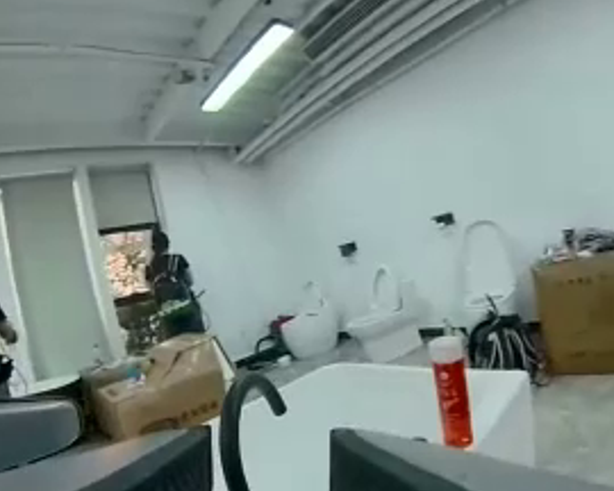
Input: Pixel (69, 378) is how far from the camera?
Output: Depth: 3.16 m.
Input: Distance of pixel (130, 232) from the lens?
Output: Somewhere near 4.62 m.
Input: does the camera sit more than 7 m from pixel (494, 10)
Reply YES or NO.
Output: NO
